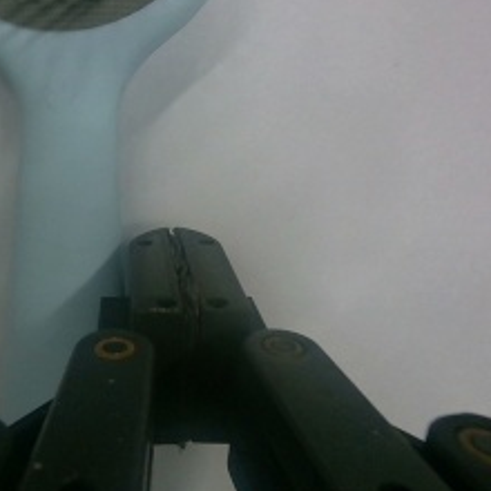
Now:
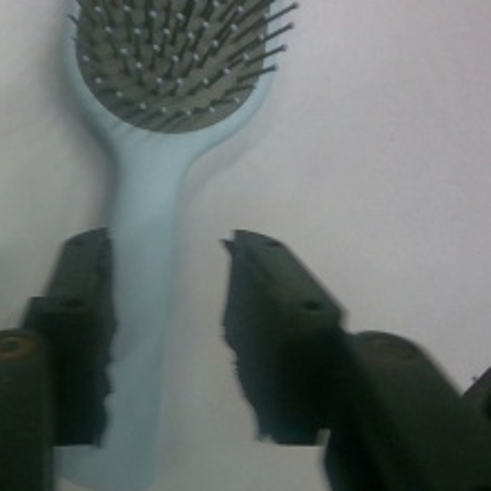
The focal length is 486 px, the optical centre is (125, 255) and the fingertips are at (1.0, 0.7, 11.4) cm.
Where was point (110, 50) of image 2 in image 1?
out of view
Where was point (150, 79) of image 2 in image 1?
out of view
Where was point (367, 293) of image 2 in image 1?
[359, 288]
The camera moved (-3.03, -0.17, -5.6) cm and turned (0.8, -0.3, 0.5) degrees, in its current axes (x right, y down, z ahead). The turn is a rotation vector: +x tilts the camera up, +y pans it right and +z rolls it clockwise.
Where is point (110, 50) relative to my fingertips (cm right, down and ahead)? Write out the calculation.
In image 1: out of view, so can't triangulate
Depth by eye ≈ 15.2 cm
Right of the camera = (x - centre x) · depth / focal length = (110 - 125) · 15.2 / 486 = -0.5 cm
Down from the camera = (y - centre y) · depth / focal length = (50 - 255) · 15.2 / 486 = -6.4 cm
Offset = (right, down, depth) - fingertips = (-0.5, -6.4, 15.2) - (1.0, 0.7, 11.4) = (-1.5, -7.1, 3.8) cm
Between the fingers? no
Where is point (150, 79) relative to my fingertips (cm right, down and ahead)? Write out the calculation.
In image 1: out of view, so can't triangulate
Depth by eye ≈ 15.2 cm
Right of the camera = (x - centre x) · depth / focal length = (150 - 125) · 15.2 / 486 = 0.8 cm
Down from the camera = (y - centre y) · depth / focal length = (79 - 255) · 15.2 / 486 = -5.5 cm
Offset = (right, down, depth) - fingertips = (0.8, -5.5, 15.2) - (1.0, 0.7, 11.4) = (-0.2, -6.2, 3.8) cm
Between the fingers? no
